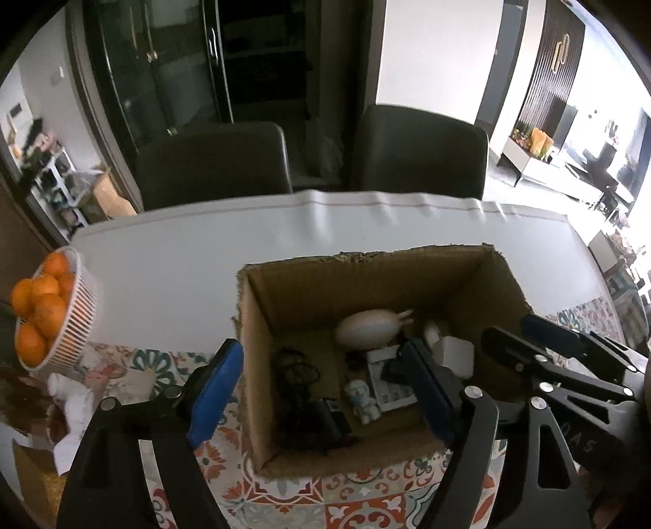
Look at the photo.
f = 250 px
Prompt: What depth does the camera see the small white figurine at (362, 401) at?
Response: It's about 9.5 in away.

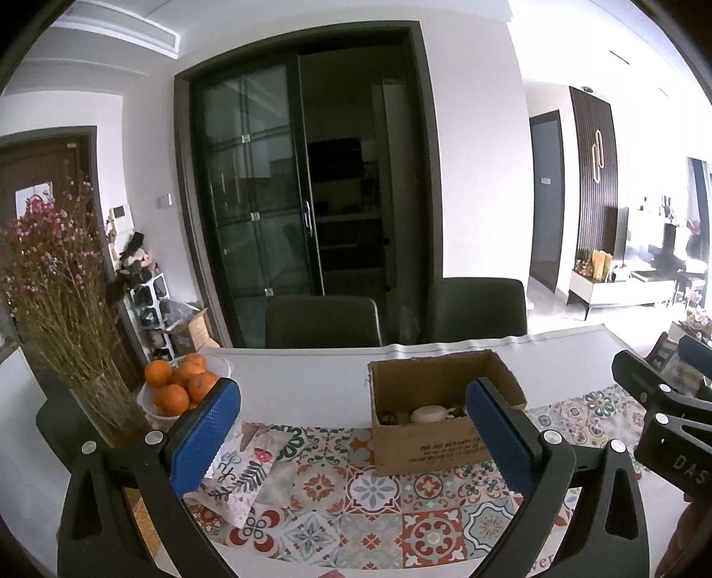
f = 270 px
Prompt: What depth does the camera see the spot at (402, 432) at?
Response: It's about 13.5 in away.

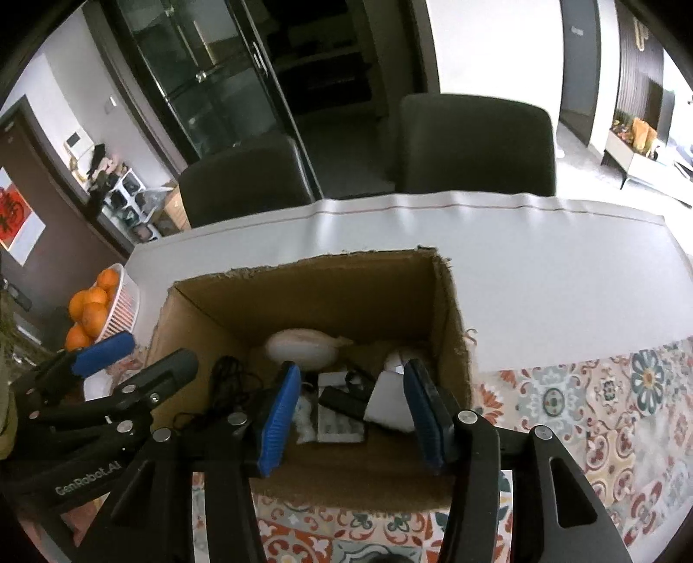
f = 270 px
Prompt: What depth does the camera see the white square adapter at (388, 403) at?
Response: It's about 7.4 in away.

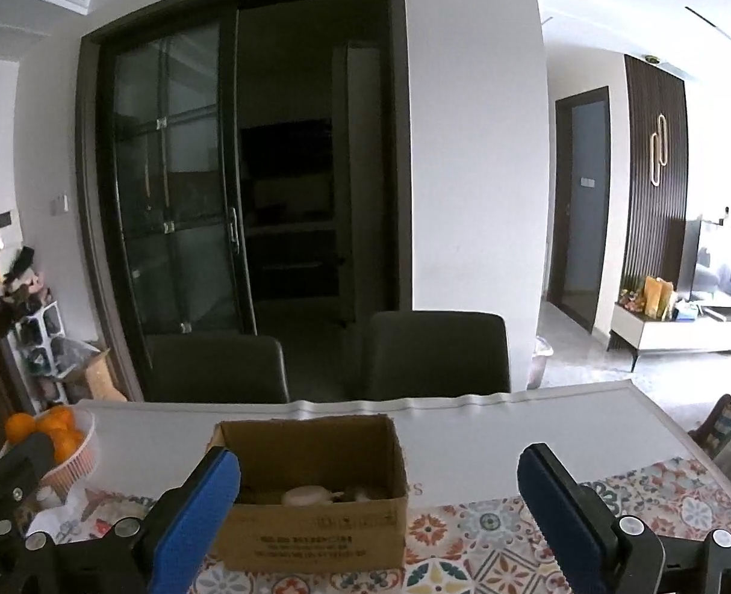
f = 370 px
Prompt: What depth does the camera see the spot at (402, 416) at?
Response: It's about 27.3 in away.

